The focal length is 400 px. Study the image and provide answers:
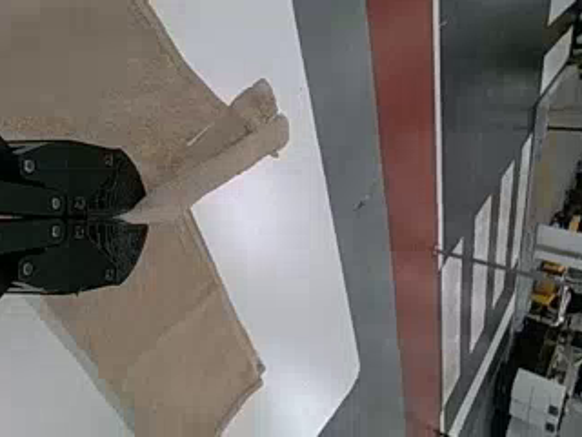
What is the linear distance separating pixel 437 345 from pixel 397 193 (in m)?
2.097

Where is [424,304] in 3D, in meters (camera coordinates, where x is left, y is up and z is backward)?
(-1.208, -0.782, -3.597)

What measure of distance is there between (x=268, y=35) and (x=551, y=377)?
333.57 inches

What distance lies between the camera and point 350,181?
2267mm

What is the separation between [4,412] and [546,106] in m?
6.839

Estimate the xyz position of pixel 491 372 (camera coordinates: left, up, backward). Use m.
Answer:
(-3.265, -2.501, -6.457)

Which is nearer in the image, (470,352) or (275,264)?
(275,264)

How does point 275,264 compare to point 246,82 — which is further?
point 275,264

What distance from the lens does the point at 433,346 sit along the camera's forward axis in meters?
4.027

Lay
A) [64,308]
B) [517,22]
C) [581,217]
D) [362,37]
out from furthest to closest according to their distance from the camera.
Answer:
1. [581,217]
2. [517,22]
3. [362,37]
4. [64,308]

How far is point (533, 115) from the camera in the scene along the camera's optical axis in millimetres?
5490

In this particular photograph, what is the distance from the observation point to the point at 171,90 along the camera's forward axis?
39.7 cm

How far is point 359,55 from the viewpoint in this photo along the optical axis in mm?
2098

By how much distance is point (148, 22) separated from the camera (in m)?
0.367

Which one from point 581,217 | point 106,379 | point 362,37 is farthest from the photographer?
point 581,217

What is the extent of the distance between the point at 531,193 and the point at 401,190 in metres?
4.645

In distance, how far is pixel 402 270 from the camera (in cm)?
309.3

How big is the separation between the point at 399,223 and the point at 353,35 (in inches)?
54.07

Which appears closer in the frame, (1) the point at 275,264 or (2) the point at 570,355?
(1) the point at 275,264

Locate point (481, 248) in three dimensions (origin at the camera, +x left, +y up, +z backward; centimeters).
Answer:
(-221.0, -34.9, -463.0)

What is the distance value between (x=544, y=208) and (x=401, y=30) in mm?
6687

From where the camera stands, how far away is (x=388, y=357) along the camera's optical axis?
321.6 centimetres

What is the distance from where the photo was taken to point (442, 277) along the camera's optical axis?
3.803 metres
